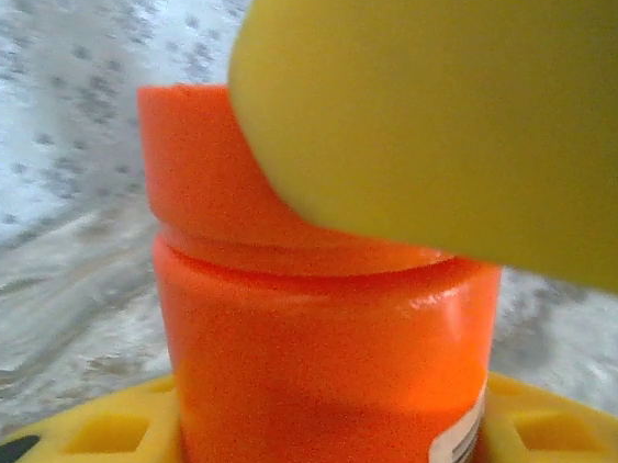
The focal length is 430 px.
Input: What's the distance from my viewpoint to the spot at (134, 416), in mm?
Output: 68 mm
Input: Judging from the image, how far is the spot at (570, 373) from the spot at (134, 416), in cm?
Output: 37.7 cm
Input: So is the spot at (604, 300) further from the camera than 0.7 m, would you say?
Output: no
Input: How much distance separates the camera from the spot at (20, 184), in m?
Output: 0.413 m
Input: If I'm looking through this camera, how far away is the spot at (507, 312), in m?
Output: 0.383 m
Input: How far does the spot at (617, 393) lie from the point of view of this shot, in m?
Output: 0.332 m
